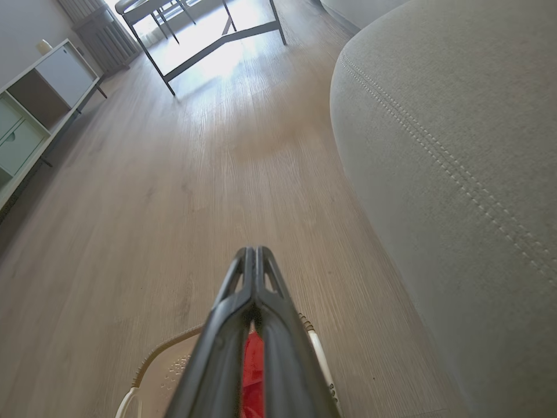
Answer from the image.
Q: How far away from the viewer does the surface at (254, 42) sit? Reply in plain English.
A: The camera is separated from the surface at (254, 42) by 1665 mm.
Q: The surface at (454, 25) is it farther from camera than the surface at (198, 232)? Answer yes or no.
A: No.
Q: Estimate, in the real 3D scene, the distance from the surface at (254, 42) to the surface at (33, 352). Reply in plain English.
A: distance from the surface at (254, 42) to the surface at (33, 352) is roughly 1766 mm
